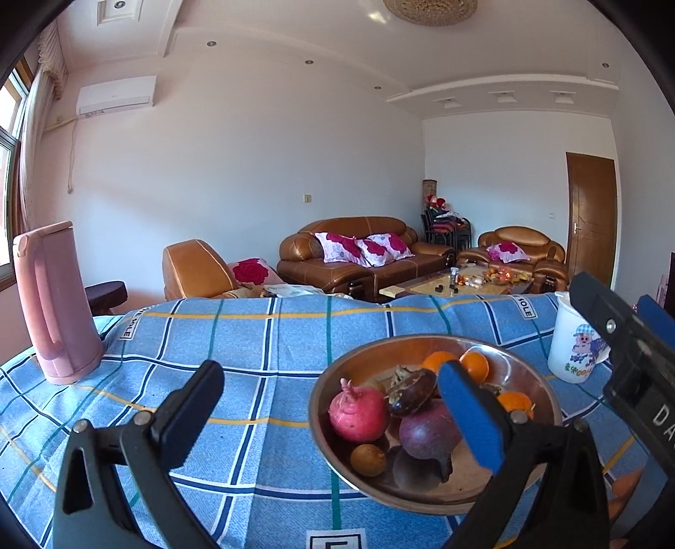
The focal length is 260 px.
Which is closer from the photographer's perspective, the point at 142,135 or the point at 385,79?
the point at 142,135

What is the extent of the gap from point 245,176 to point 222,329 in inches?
96.15

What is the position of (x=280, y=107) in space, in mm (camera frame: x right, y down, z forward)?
(-561, -2037, 2352)

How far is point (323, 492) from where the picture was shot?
0.477 ft

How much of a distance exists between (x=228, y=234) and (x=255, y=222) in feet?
1.056

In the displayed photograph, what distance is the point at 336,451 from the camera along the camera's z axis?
17.2cm

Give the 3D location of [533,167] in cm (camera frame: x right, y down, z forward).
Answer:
(308.7, -184.3, 267.8)

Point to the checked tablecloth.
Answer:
(262,338)

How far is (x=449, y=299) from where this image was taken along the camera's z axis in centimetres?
35.1

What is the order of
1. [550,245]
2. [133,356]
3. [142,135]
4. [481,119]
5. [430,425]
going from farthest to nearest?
[481,119], [550,245], [142,135], [133,356], [430,425]

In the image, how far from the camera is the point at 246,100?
2.099 metres

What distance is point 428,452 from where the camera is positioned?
14.5 centimetres

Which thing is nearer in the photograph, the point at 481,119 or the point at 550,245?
the point at 550,245

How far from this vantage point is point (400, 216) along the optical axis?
12.692ft

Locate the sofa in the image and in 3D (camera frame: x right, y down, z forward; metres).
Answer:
(363, 254), at (0.333, -0.349, 2.559)

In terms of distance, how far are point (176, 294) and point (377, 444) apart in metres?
1.332

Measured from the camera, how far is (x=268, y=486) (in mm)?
146

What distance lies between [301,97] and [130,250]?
8.243 ft

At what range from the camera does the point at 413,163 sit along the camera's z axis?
3904 mm
